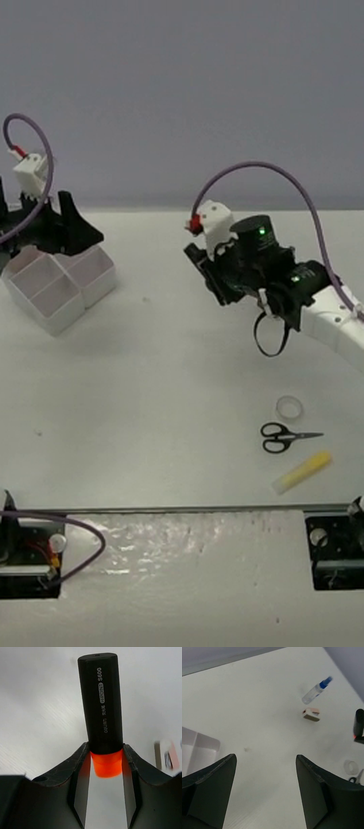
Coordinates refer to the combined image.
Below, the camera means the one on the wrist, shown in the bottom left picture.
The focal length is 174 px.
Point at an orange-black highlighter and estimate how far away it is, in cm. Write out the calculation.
Position in the image: (101, 712)
Endpoints: (85, 717), (121, 713)
Apparent size = √((121 - 85)² + (717 - 713)²) = 36 px
Real size ≈ 2.6 cm
Depth = focal length × real size / apparent size = 174 × 2.6 / 36 = 12.6 cm
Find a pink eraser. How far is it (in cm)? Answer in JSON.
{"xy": [167, 755], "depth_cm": 34.9}
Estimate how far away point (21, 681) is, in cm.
34.4
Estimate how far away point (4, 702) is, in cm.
33.4
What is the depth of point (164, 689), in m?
0.390
